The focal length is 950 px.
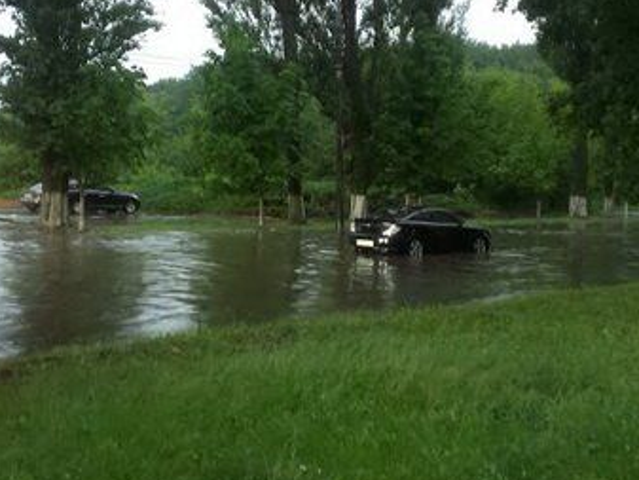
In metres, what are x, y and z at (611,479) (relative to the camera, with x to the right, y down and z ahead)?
(1.57, 1.29, 5.14)

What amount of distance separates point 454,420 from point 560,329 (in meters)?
4.60

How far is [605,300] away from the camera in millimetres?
13832

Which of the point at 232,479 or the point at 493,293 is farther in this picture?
the point at 493,293

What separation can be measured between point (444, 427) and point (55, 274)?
14.2 metres

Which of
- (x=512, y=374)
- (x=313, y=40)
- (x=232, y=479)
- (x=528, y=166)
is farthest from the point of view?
(x=528, y=166)

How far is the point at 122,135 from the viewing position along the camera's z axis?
107ft

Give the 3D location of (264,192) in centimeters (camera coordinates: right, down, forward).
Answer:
(-226, -196, 3897)

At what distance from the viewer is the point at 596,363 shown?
8.05 m

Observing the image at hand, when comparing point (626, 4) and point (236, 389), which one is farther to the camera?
point (626, 4)

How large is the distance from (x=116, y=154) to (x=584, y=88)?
16.6m

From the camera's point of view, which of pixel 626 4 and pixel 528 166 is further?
pixel 528 166

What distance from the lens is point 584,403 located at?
661 centimetres

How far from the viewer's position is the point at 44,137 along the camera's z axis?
31.0 m

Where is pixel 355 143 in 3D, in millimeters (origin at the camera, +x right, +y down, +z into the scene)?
(1408, -3782, 36927)

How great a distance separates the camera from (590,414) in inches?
248

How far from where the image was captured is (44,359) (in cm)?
933

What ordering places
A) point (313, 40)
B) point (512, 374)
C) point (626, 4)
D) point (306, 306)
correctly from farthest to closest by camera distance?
point (313, 40) → point (626, 4) → point (306, 306) → point (512, 374)

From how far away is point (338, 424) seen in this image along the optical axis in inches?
243

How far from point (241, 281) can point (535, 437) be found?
42.1 ft

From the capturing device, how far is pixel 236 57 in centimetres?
3707

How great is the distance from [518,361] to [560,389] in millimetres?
926

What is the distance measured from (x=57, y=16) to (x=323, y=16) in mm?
10381
